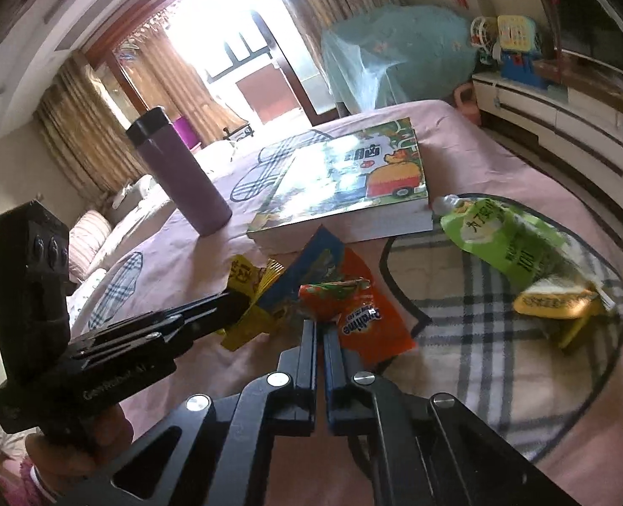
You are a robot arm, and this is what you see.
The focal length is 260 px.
I'm trying to figure out how much farther back the surface at column 429, row 82 is than the purple flask @ column 180, row 178. Any idea in metres?
Approximately 0.722m.
Roughly how far is the surface at column 314, row 119 from the purple flask @ column 180, row 178 in the actual scene in metres?
Approximately 2.210m.
Compare the depth of the surface at column 288, row 176 and the surface at column 305, row 266. Which is farther?
The surface at column 288, row 176.
How far from the surface at column 330, row 335 is the surface at column 242, row 54 in metres?
Approximately 3.883m.
what depth is the surface at column 285, row 384 at
[metres]
Approximately 0.073m.
Please tell me the depth of the surface at column 242, row 54 as seen from the camera. [metres]
Approximately 2.687m.
